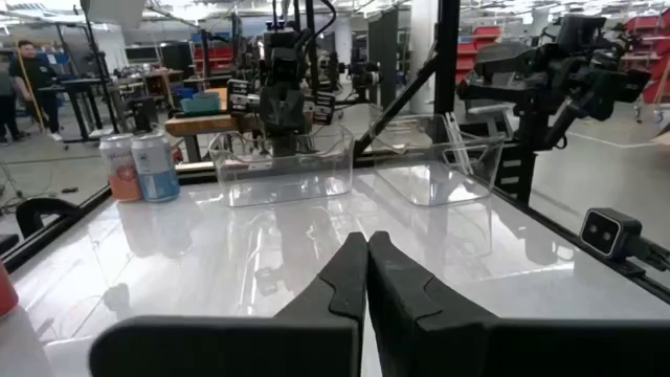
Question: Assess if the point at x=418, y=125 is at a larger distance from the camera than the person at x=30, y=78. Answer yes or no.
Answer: no

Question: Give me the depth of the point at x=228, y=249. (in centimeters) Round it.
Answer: 47 centimeters from the camera.

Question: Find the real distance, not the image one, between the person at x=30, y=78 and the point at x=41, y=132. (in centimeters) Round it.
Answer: roughly 76 centimeters

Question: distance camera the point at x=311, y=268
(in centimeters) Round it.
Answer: Depth: 42 centimeters.

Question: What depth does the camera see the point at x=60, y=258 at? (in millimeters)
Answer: That's 478 millimeters.

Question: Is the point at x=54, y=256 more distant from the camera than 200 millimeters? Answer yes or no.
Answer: yes

